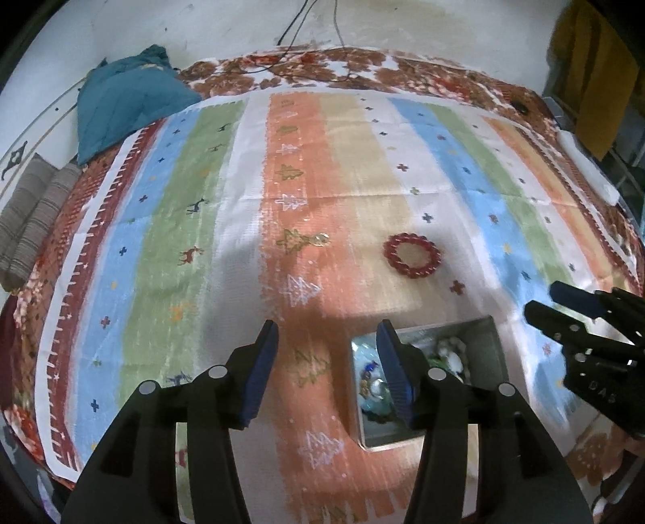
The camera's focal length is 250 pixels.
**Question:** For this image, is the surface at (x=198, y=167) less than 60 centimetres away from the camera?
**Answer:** Yes

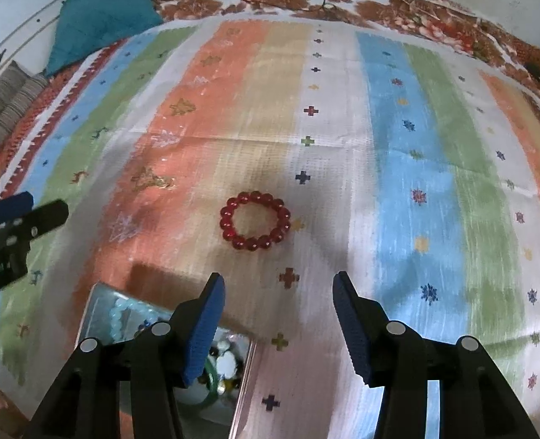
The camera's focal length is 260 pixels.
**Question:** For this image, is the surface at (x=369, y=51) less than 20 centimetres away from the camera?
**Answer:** No

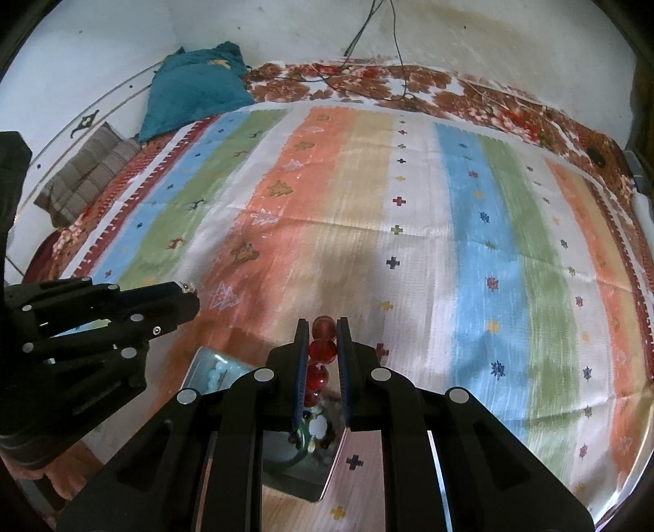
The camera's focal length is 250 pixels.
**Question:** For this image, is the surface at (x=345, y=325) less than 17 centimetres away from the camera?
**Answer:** Yes

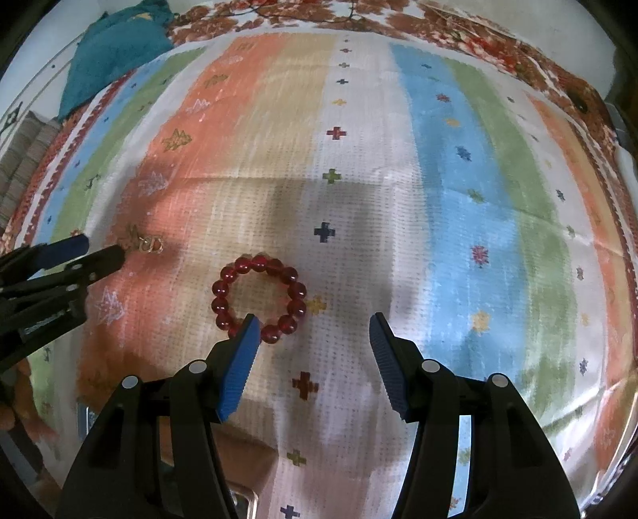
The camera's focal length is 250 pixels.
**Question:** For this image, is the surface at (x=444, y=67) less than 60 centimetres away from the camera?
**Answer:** Yes

